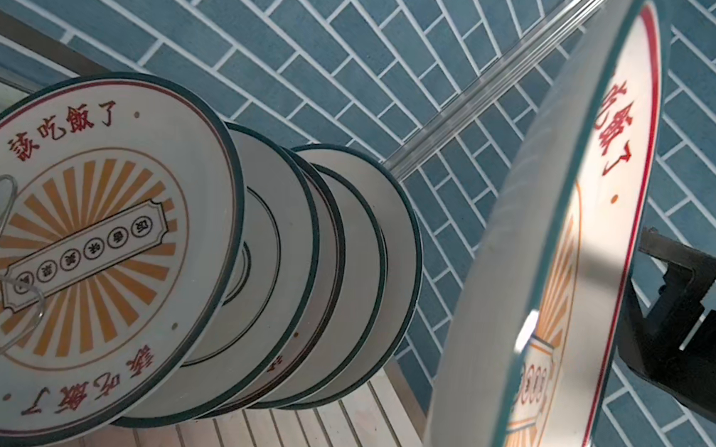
range to point column 274, row 320: 10.9 in
point column 52, row 262 distance from viewpoint: 10.3 in
point column 2, row 320 range from camera: 10.0 in
point column 698, row 389 range from camera: 7.4 in
farther from lens, point column 65, row 381 or point column 161, row 12: point column 161, row 12
line length point column 65, row 381 to point column 698, row 389: 11.2 in
point column 685, row 295 depth: 7.9 in
direct distance point column 274, row 320–point column 685, row 295: 8.3 in
